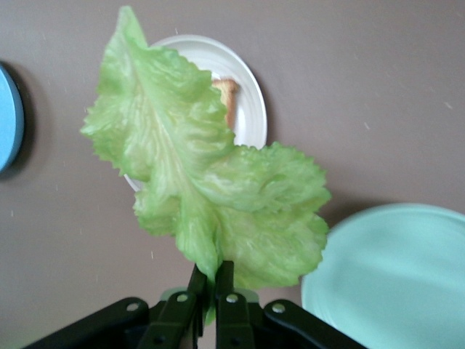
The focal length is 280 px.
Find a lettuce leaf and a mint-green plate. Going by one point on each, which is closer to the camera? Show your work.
Lettuce leaf: at (241, 203), depth ≈ 13.9 cm
Mint-green plate: at (386, 285), depth ≈ 28.3 cm
Compare the depths: 13.9 < 28.3
Closer: lettuce leaf
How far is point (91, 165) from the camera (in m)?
0.40
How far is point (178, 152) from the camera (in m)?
0.13
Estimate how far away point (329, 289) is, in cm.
29.9
